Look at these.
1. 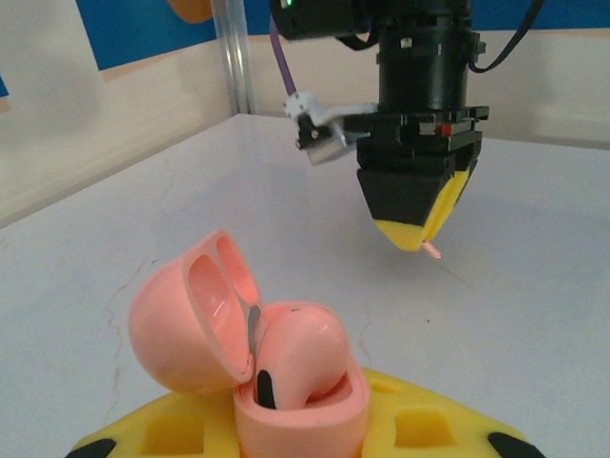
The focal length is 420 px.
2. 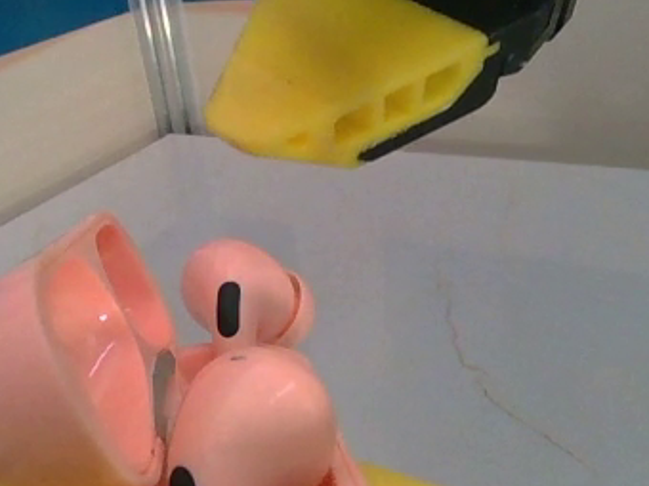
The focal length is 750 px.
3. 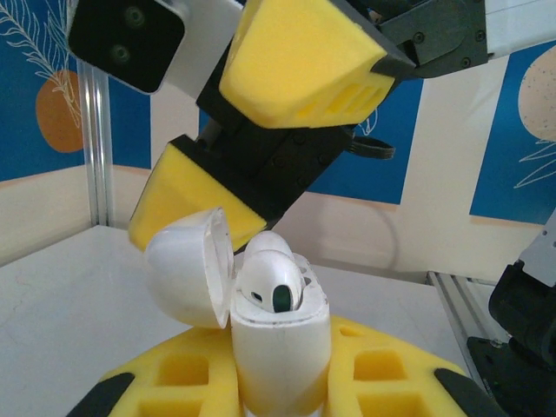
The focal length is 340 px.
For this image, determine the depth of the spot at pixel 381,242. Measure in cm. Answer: 67.7
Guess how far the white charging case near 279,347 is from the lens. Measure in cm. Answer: 6.0
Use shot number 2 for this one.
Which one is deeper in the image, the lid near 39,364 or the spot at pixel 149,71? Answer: spot at pixel 149,71
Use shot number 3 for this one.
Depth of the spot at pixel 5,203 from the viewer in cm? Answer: 57.8
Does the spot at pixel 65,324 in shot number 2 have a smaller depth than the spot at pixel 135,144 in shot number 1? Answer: yes
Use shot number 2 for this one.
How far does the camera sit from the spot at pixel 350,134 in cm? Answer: 17.1
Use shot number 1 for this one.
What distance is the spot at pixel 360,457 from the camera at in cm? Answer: 6.0
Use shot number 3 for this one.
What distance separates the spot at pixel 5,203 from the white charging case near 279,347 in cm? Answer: 69.8
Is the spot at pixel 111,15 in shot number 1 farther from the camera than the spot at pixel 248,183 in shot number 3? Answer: yes
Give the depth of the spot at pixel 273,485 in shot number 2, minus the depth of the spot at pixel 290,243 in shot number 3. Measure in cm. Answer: -65.6
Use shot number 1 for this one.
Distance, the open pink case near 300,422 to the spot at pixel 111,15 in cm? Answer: 66.3
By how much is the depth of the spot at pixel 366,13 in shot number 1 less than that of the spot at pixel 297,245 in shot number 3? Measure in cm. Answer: 44.6
